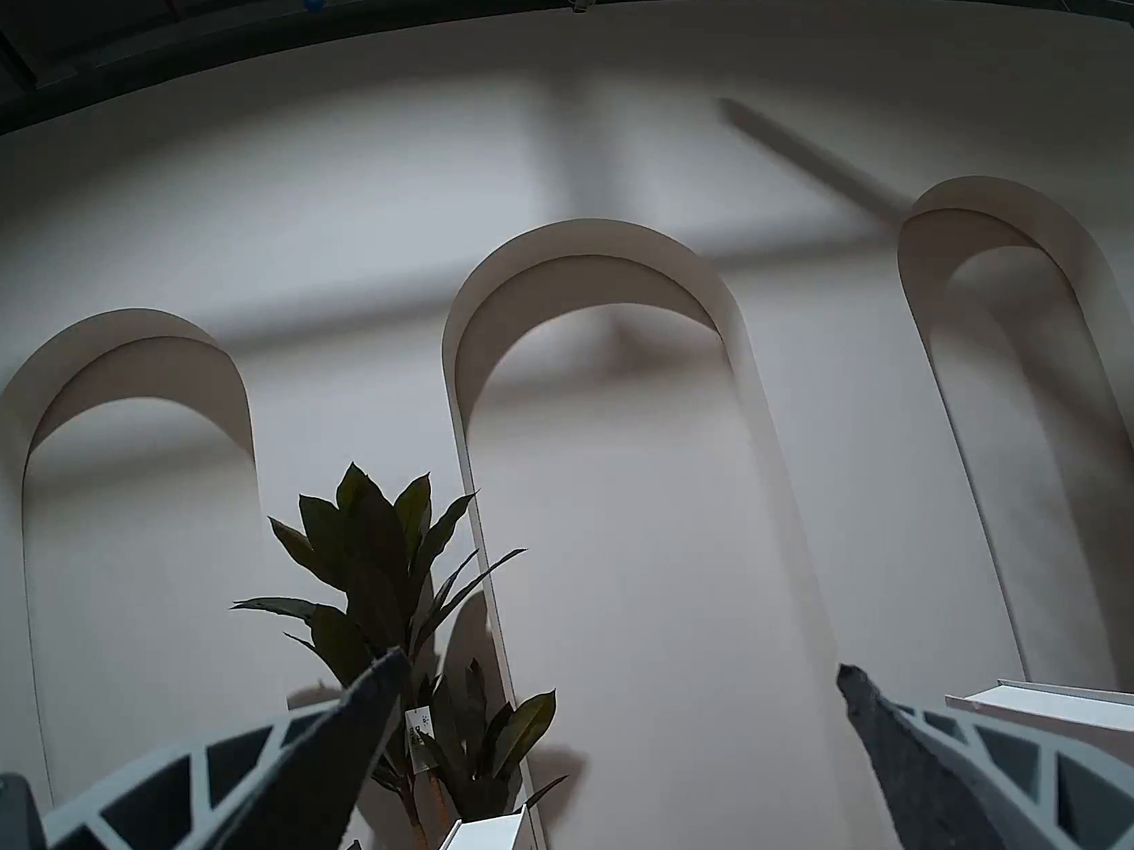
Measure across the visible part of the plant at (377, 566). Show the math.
Physical size ≈ 40.2 cm
Opposite edges: (321, 660), (429, 481)
Size in the image = √((429 − 321)² + (660 − 481)²) = 209 px
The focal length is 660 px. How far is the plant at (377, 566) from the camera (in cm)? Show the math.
Depth = focal length × physical size / size in the image = 660 × 40.2 / 209 = 126.9 cm
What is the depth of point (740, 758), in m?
1.712
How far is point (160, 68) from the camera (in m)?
1.752
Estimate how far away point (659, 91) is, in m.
1.875
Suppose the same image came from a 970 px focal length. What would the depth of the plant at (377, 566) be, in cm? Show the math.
Depth = focal length × physical size / size in the image = 970 × 40.2 / 209 = 186.6 cm
